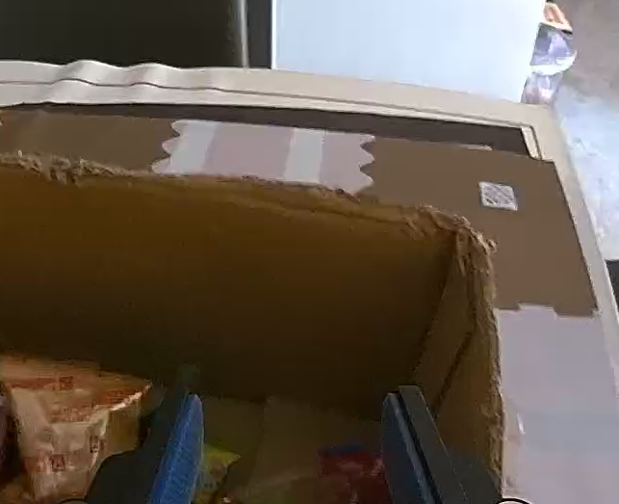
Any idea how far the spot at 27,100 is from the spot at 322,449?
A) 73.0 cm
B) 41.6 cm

B) 41.6 cm

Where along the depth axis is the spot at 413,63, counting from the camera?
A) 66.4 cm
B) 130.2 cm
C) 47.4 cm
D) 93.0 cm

B) 130.2 cm

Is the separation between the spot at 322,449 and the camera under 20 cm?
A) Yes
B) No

B) No

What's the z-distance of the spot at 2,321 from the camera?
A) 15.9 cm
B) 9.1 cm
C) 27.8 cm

C) 27.8 cm

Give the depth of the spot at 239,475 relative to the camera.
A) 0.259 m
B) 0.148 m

A) 0.259 m

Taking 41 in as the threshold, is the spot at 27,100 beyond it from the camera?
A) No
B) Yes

A) No

